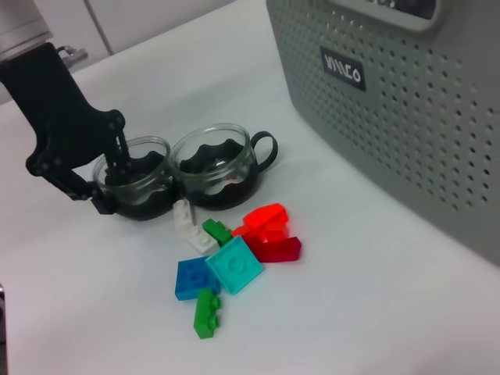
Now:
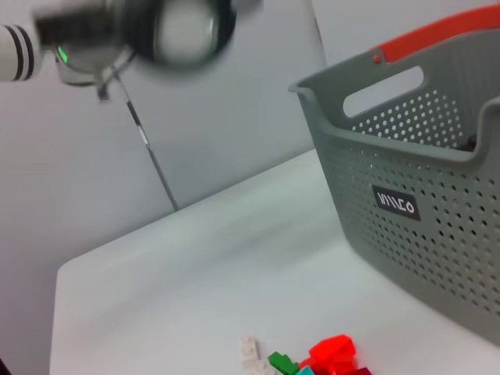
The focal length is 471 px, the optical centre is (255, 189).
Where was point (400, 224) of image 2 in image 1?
[344, 92]
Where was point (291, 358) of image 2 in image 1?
[225, 224]
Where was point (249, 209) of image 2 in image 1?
[192, 59]
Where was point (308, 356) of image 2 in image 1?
[241, 224]
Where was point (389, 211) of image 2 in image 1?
[335, 77]
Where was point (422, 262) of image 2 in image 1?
[362, 133]
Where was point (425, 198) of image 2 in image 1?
[373, 67]
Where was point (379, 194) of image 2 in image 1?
[326, 56]
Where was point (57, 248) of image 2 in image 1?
out of view
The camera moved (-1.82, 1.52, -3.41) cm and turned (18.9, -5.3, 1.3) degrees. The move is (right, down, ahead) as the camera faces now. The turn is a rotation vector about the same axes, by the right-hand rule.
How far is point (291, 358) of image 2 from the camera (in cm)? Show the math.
In image 1: (225, 224)
Lens distortion: small
With the camera's turn undone = (225, 224) rotated by (-18.9, 5.3, -1.3) degrees = (271, 391)
Parallax in y = 391 - 358 = 33 px
Pixels from centre = 391 - 189 = 202 px
Depth = (focal length * move down - pixels from centre * move ahead) / parallax = (471 * 1.52 - 202 * (-3.41)) / 33 = (715.92 - (-688.82)) / 33 = 1404.74 / 33 = 42.6 cm
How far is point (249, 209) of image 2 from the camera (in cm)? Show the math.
In image 1: (192, 59)
Lens distortion: small
With the camera's turn undone = (192, 59) rotated by (-18.9, 5.3, -1.3) degrees = (237, 219)
Parallax in x = 237 - 249 = -12 px
Pixels from centre = 237 - 255 = -18 px
Depth = (focal length * move right - pixels from centre * move ahead) / parallax = (471 * (-1.82) - (-18) * (-3.41)) / (-12) = (-857.22 - 61.38) / (-12) = -918.6 / (-12) = 76.5 cm
